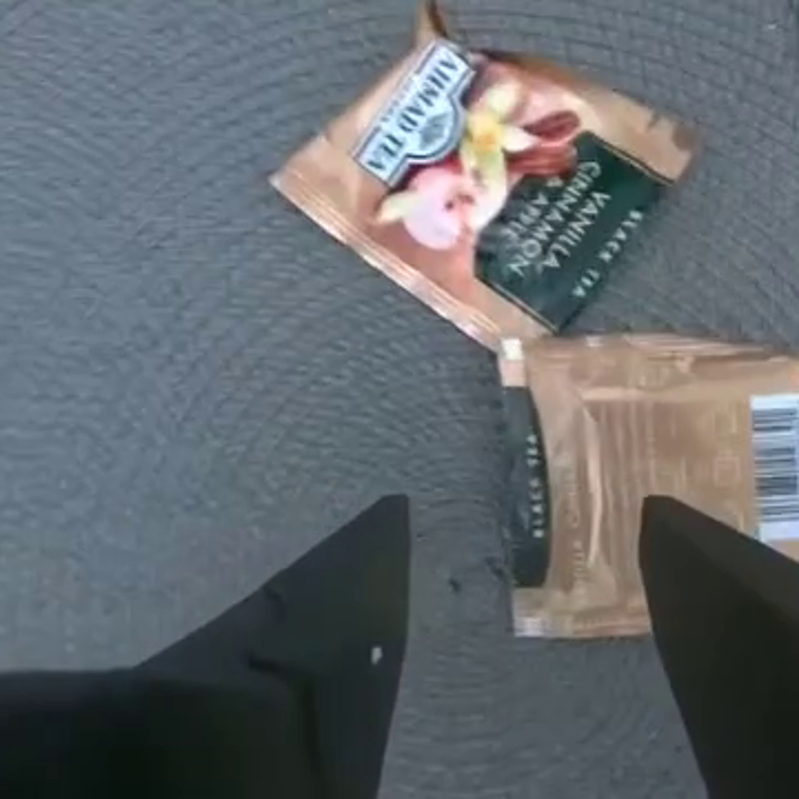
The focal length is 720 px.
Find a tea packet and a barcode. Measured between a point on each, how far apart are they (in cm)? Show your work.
Tea packet: pixel (487, 174), depth ≈ 16.7 cm
Barcode: pixel (777, 409), depth ≈ 15.1 cm
Difference in the image plane ≈ 8.2 cm
Depth difference = 16.7 − 15.1 = 1.6 cm
Distance = √(difference in the image plane² + depth difference²) = √(8.2² + 1.6²) = 8.4 cm
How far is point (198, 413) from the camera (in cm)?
16.6
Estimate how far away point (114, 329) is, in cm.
16.9
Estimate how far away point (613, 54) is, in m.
0.177
